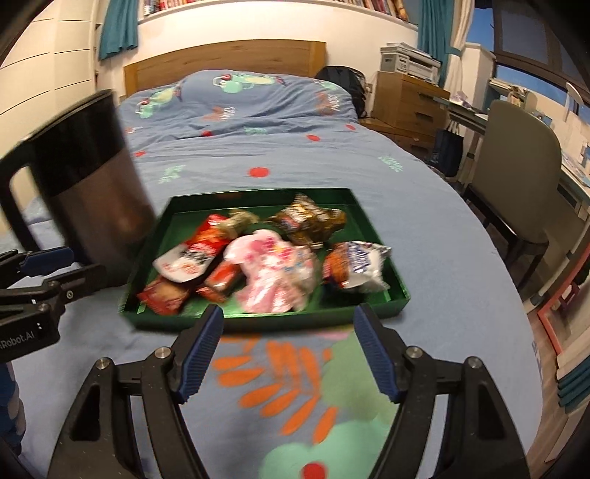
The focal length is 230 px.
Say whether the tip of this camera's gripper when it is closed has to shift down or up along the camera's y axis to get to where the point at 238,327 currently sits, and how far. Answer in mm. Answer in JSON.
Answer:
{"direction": "down", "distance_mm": 36}

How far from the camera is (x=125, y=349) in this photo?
0.17 metres

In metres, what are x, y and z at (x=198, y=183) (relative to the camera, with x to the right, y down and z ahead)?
(-0.176, -0.124, 0.406)

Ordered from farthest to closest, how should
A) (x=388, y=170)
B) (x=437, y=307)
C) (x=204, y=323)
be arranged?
(x=388, y=170), (x=437, y=307), (x=204, y=323)

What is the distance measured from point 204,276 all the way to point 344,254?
15.7 centimetres

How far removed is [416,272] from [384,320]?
0.09 metres

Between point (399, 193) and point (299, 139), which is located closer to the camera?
point (399, 193)

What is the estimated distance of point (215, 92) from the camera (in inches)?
34.89

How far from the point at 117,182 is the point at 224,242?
0.16 meters

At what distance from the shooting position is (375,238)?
277 millimetres

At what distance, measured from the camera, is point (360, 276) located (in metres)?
0.21

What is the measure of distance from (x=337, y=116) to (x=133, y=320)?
1.05 metres

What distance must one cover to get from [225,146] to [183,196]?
0.31 metres

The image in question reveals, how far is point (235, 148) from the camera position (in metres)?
0.56

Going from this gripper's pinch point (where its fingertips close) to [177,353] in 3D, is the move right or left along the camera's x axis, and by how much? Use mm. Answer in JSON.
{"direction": "left", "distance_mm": 43}

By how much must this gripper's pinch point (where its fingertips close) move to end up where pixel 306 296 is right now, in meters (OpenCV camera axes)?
(0.017, 0.015, 0.101)

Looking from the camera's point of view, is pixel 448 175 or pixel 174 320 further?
pixel 448 175

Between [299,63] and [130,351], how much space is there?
1797 millimetres

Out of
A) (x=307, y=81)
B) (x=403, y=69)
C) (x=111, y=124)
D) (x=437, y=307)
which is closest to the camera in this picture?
(x=111, y=124)

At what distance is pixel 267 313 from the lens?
8.20 inches

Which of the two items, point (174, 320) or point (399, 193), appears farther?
point (399, 193)

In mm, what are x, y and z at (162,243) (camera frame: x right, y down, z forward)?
(-182, -6, 291)

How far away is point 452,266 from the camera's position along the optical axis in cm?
26.8

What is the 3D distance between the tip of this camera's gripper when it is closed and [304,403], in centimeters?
9.7

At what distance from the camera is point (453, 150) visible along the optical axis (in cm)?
115.8

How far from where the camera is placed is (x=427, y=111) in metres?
1.20

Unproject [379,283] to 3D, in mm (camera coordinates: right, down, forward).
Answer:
(87, 34, 203)
